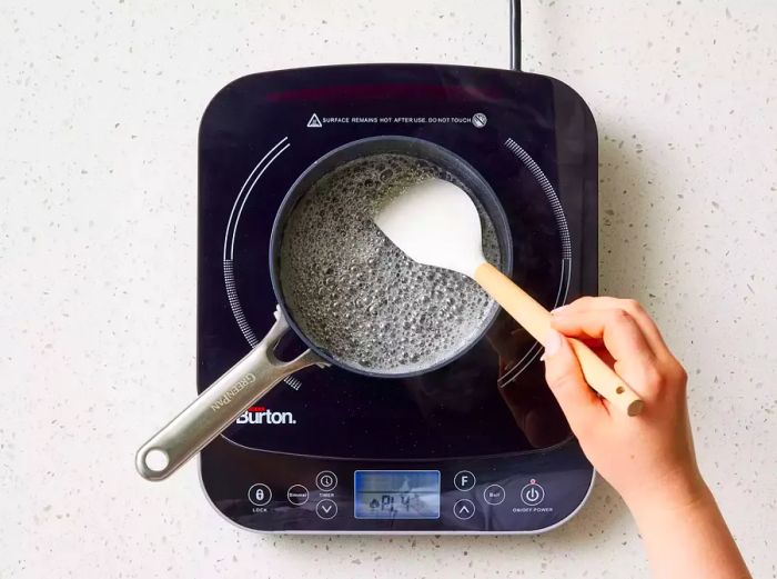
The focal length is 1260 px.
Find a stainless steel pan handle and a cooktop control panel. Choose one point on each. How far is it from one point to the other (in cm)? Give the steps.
Stainless steel pan handle: at (220, 405), depth ≈ 88.8 cm
Cooktop control panel: at (406, 492), depth ≈ 97.2 cm
Gap across the image ≈ 15.2 cm
Depth gap = 97.2 − 88.8 = 8.4 cm
Distance = √(gap across the image² + depth gap²) = √(15.2² + 8.4²) = 17.4 cm
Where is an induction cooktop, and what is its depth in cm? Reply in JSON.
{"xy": [411, 421], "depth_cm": 96.3}
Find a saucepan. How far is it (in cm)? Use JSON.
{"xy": [262, 356], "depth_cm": 91.5}
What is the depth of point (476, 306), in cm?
96.1
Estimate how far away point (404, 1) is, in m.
1.01
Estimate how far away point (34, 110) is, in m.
1.01
